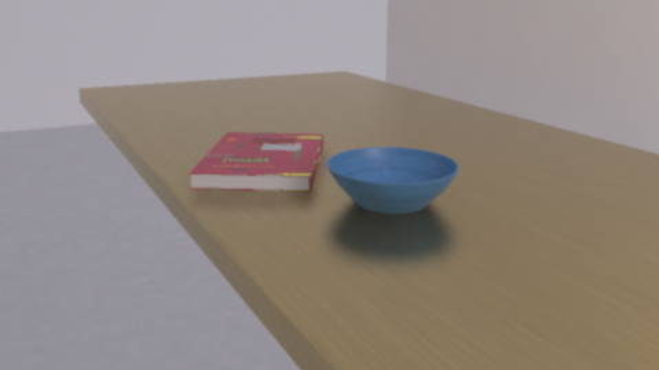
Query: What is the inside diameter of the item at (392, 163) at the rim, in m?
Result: 0.120 meters
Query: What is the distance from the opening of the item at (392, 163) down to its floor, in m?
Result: 0.031 meters
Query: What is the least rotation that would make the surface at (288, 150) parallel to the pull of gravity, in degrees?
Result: 90 degrees
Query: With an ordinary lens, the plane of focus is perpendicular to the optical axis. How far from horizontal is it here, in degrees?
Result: 72 degrees
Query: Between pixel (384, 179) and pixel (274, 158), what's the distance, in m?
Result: 0.126 meters
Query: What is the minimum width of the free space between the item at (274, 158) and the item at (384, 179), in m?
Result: 0.028 meters
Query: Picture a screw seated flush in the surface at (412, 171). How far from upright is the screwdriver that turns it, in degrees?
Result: 51 degrees
